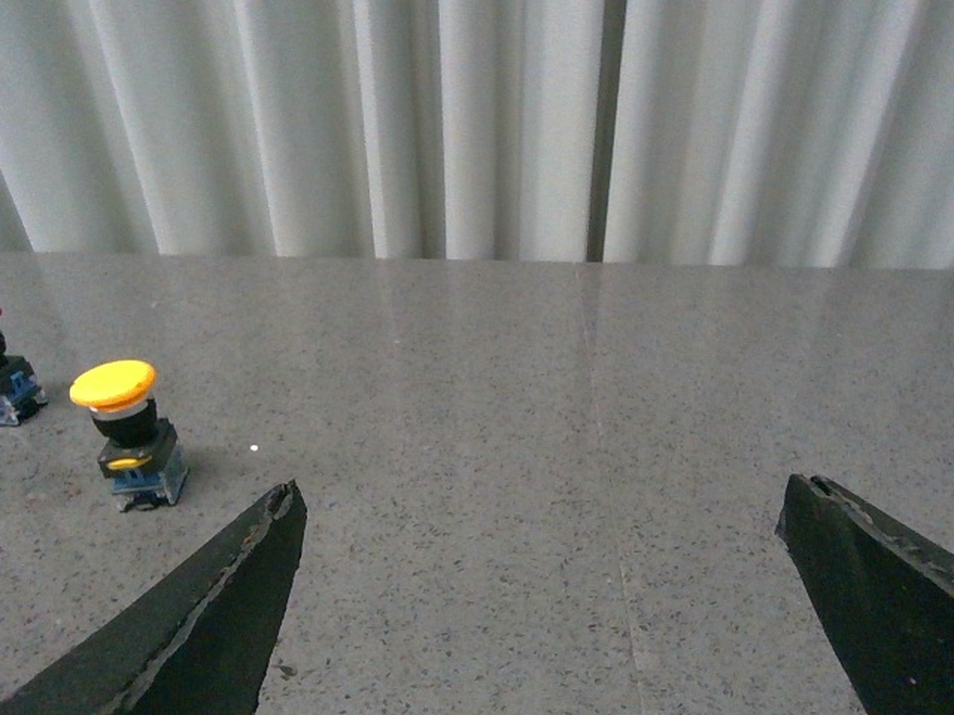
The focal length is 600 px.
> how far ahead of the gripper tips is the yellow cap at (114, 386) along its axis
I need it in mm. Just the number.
174
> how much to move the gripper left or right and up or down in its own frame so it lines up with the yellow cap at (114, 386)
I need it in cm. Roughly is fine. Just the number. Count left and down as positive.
[19, 9]
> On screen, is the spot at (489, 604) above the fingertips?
no
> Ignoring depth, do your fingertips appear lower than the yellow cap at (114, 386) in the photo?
yes
